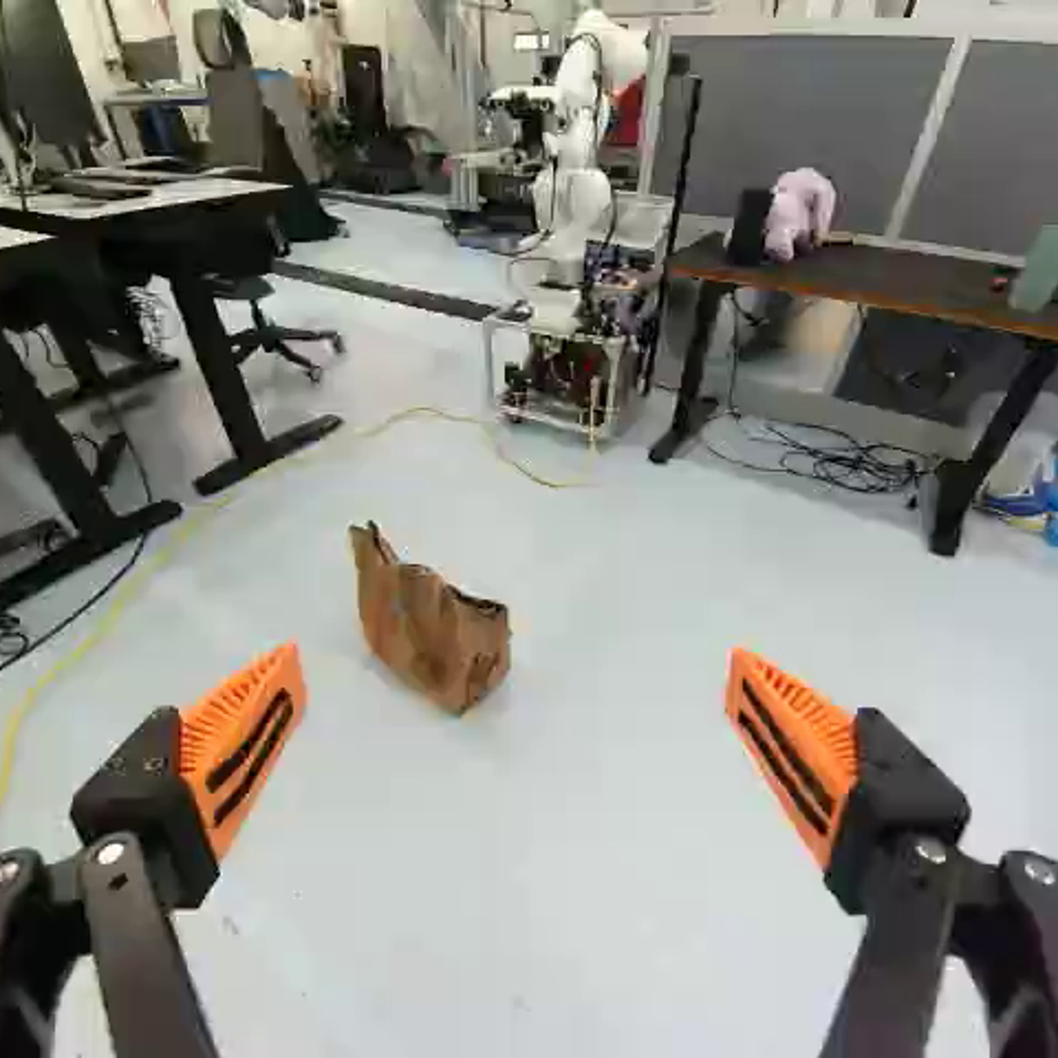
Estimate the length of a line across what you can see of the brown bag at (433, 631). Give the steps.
True size ≈ 36.8 cm
Edges: (356, 582), (504, 677)
Size in the image = √((504 - 356)² + (677 - 582)²) = 176 px
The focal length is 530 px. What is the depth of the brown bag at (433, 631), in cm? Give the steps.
Depth = focal length · true size / size in the image = 530 · 36.8 / 176 = 110.8 cm
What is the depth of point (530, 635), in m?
1.274
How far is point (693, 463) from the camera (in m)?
1.852
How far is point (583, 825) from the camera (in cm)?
94.7
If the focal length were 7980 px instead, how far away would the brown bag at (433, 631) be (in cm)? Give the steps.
Depth = focal length · true size / size in the image = 7980 · 36.8 / 176 = 1668.5 cm
